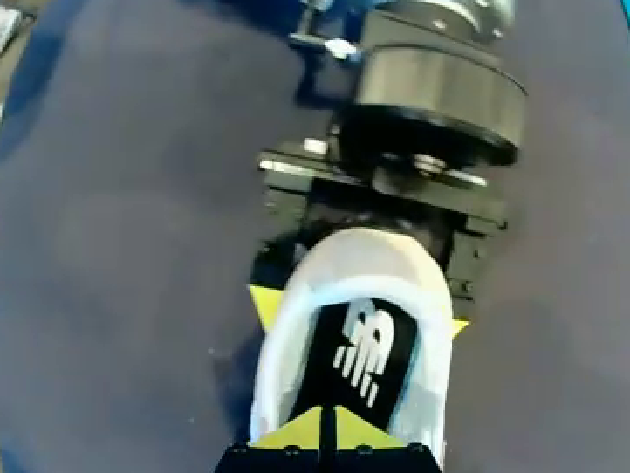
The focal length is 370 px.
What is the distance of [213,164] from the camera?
243mm

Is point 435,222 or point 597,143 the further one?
point 597,143

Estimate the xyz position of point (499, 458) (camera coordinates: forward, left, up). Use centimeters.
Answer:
(22.1, -14.4, -17.0)

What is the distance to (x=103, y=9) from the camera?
0.845 ft

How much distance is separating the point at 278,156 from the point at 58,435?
0.989 ft

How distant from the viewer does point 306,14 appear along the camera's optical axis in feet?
0.575

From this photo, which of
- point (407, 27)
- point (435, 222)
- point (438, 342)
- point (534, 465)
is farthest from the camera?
point (534, 465)

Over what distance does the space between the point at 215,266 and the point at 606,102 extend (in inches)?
14.11

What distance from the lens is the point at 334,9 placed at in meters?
0.250

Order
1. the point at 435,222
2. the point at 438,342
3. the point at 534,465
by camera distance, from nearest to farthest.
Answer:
the point at 438,342, the point at 435,222, the point at 534,465

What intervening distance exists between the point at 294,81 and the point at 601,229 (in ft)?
0.870

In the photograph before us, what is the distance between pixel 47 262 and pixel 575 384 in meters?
0.439

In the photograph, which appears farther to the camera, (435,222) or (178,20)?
(178,20)

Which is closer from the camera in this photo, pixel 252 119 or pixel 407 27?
pixel 407 27

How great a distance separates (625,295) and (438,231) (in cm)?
20.3

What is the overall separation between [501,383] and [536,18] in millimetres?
316

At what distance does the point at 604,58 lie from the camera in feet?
0.794

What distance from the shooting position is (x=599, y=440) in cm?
21.7

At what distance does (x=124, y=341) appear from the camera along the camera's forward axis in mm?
235

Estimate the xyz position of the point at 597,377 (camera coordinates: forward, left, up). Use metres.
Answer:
(0.223, -0.237, -0.112)

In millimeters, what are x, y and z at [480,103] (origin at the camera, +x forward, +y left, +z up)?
(108, -54, 45)

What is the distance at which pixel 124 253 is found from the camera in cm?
24.0

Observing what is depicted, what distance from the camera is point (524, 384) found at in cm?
22.5
